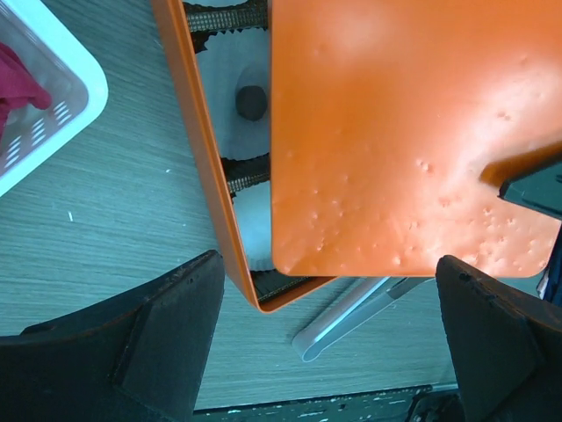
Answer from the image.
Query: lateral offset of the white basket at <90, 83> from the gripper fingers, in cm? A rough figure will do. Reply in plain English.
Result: To be in line with the white basket at <90, 83>, the fingertips should slide 11 centimetres to the left.
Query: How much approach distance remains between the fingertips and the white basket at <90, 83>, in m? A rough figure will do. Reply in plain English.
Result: The approach-axis offset between the TCP and the white basket at <90, 83> is 0.07 metres.
